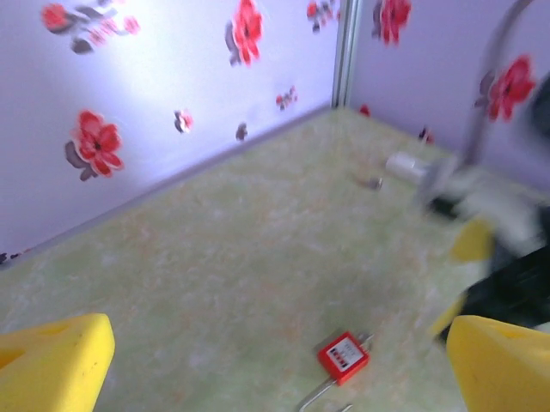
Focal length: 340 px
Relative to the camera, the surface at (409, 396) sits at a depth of 36.2 centimeters.
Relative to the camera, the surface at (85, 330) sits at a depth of 8.1 centimeters.
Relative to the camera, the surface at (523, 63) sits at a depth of 57.9 centimeters.
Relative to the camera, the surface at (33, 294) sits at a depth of 46.6 centimeters.
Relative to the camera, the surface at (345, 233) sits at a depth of 54.1 centimeters.
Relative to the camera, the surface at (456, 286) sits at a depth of 46.3 centimeters.
